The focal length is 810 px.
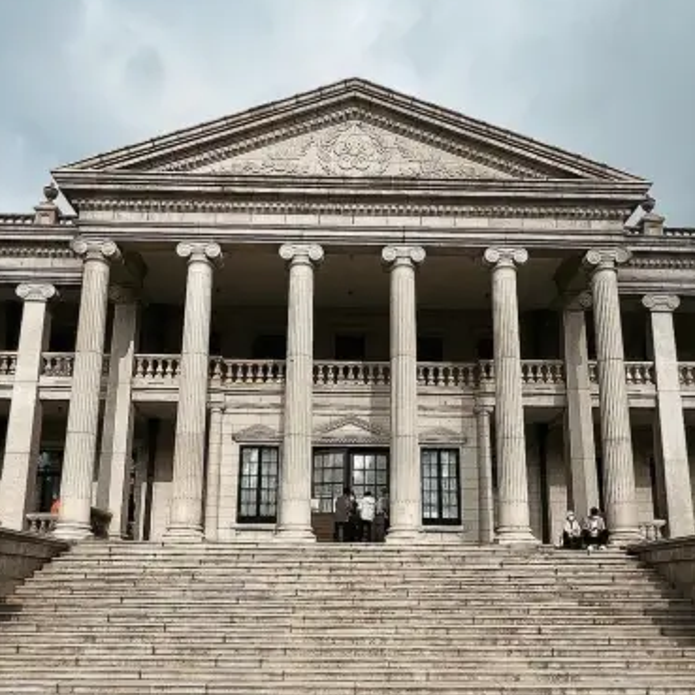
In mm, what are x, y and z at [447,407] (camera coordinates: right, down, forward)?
(3234, 1965, 26279)

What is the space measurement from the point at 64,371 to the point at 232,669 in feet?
51.8

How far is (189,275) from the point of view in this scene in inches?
934

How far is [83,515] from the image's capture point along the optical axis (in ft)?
69.1

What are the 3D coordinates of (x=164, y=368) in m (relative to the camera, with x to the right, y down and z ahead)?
(-5.86, 0.67, 25.90)

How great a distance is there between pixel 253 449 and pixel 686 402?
14.1 m

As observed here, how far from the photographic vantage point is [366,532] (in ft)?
78.6

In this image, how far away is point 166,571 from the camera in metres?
17.9

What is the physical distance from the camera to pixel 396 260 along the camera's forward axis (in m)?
23.8

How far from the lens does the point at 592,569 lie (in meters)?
18.4

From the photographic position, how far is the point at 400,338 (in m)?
23.3

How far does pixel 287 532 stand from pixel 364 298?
33.5 feet

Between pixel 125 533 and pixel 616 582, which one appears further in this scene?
pixel 125 533

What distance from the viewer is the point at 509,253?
23888mm

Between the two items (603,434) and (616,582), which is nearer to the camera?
(616,582)

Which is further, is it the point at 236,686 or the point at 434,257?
the point at 434,257

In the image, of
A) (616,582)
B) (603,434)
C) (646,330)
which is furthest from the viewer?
(646,330)

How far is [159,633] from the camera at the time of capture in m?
14.5

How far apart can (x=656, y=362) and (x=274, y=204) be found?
43.9 feet

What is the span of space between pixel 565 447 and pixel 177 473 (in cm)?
1211

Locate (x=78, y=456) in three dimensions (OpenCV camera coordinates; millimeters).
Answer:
(-7272, 2956, 21721)

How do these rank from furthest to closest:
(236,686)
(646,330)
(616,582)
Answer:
(646,330)
(616,582)
(236,686)

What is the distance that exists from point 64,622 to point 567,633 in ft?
30.5
